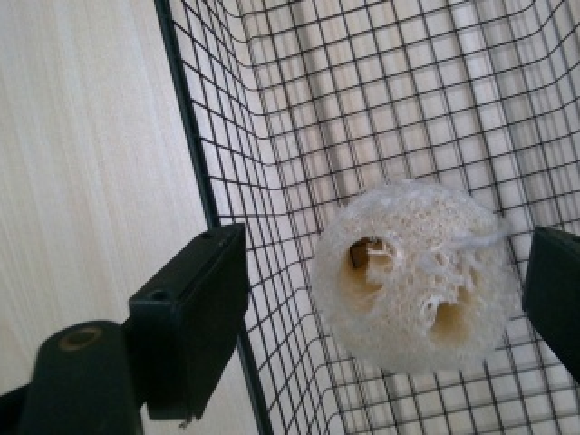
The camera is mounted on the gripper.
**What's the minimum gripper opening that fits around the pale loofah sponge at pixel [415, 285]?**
59 millimetres

